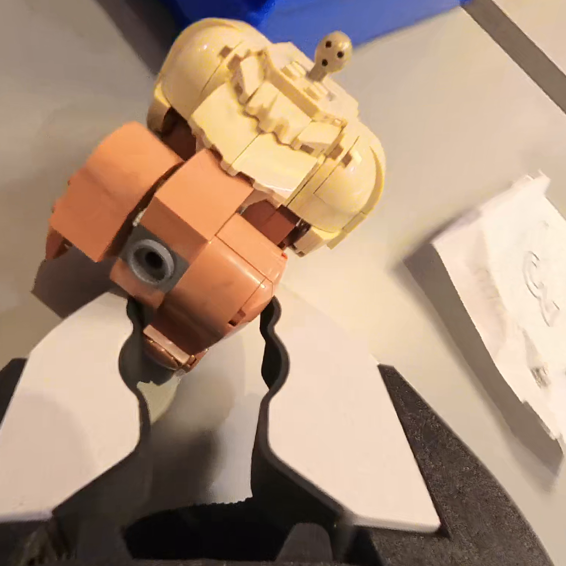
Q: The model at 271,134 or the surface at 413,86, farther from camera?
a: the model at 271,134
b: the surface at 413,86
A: b
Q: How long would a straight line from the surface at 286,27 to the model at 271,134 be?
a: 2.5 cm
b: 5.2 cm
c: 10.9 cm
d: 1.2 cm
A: c
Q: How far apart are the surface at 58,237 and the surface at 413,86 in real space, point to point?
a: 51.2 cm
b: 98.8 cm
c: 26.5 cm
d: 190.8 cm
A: c
